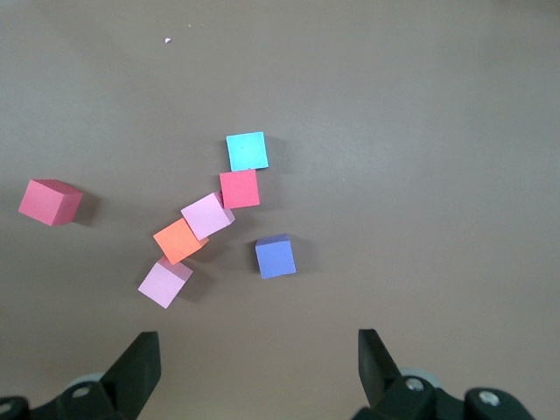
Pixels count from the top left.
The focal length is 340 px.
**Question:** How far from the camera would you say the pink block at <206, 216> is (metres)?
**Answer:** 0.566 m

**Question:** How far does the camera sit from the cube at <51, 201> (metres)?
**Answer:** 0.556 m

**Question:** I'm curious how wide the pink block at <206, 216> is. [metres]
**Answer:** 0.065 m

